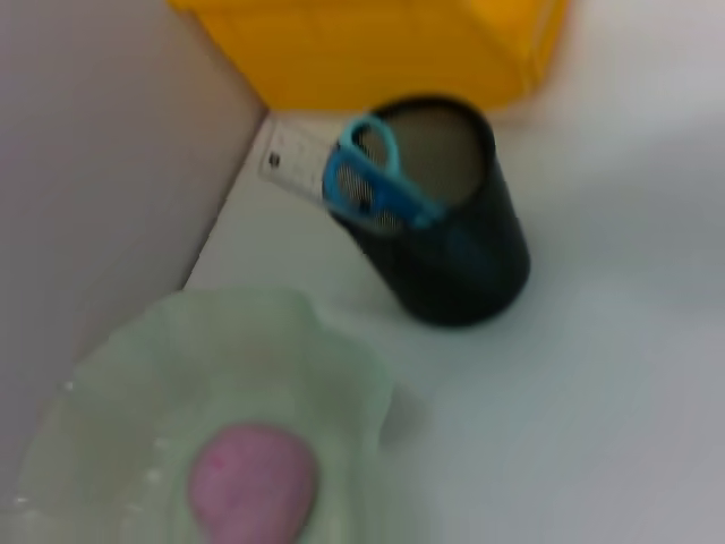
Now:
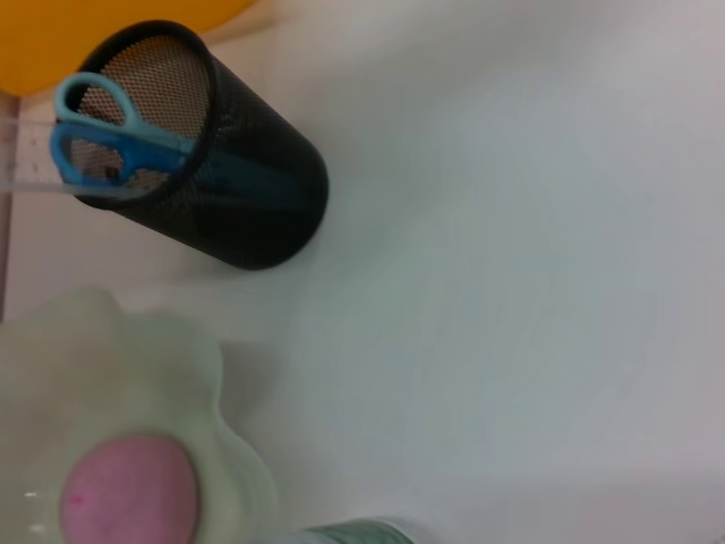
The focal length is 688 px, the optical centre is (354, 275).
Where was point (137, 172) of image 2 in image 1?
[383, 212]
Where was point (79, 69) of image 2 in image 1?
[370, 113]
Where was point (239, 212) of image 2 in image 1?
[451, 276]
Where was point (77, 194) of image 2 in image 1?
[331, 210]
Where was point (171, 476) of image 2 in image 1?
[299, 479]
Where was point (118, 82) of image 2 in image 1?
[396, 134]
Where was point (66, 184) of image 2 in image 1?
[325, 198]
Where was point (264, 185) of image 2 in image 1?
[482, 261]
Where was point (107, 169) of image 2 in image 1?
[362, 200]
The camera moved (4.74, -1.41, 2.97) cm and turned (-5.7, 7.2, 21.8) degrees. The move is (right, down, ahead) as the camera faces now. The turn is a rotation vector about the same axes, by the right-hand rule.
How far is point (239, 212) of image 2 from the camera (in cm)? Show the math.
Match in image 1: (451, 276)
Lens distortion: small
Without the rotation = (451, 276) rotated by (5.7, -7.2, -21.8) degrees = (347, 189)
Shift in x = 347 − 239 = 108 px
Pixels from centre = 347 − 354 = -7 px
Depth = (focal length × move right − pixels from centre × move ahead) / shift = (688 × 4.74 − (-7) × 2.97) / 108 = (3261.12 − (-20.79)) / 108 = 3281.91 / 108 = 30.4 cm
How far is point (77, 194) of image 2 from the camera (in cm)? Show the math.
Match in image 1: (331, 210)
Lens distortion: small
Without the rotation = (331, 210) rotated by (5.7, -7.2, -21.8) degrees = (208, 170)
Shift in x = 208 − 77 = 131 px
Pixels from centre = 208 − 354 = -146 px
Depth = (focal length × move right − pixels from centre × move ahead) / shift = (688 × 4.74 − (-146) × 2.97) / 131 = (3261.12 − (-433.62)) / 131 = 3694.74 / 131 = 28.2 cm
